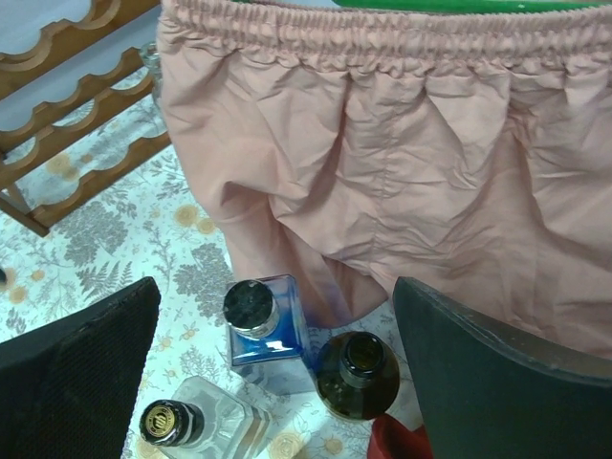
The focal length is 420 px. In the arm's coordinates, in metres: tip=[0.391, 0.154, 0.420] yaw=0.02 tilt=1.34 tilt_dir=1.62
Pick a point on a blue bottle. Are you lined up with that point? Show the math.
Blue bottle: at (269, 337)
Spot straight below the gripper: (307, 362)
Offset right in the picture ≈ -0.023 m
Offset up in the picture ≈ 0.011 m
Picture right, in the arm's axes = (cos(yaw), sin(yaw)) = (cos(0.02), sin(0.02)) = (1.000, 0.020)
Picture up, in the arm's axes = (-sin(yaw), cos(yaw)) = (-0.020, 1.000)
Move = offset right × picture right + offset up × picture up = -0.023 × (1.000, 0.020) + 0.011 × (-0.020, 1.000) = (-0.023, 0.011) m
Goal = tip + move = (0.391, 0.154) + (-0.023, 0.011) = (0.368, 0.165) m
Length of the move = √((-0.023)² + 0.011²) = 0.025 m
Lined up (within 0.02 m)? 0.025 ≥ 0.02, so no
